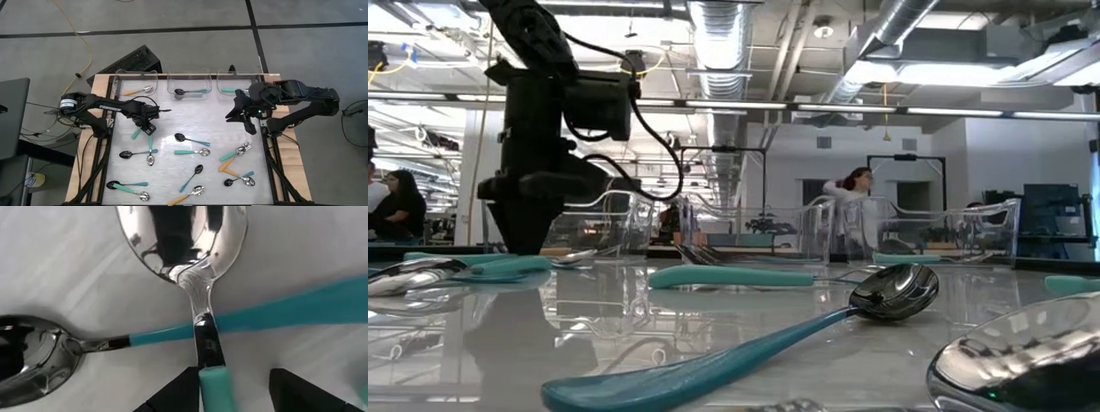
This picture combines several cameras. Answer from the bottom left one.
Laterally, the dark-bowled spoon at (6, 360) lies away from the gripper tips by 8.6 cm left.
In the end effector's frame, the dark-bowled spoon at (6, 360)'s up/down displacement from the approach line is 1.0 cm up.
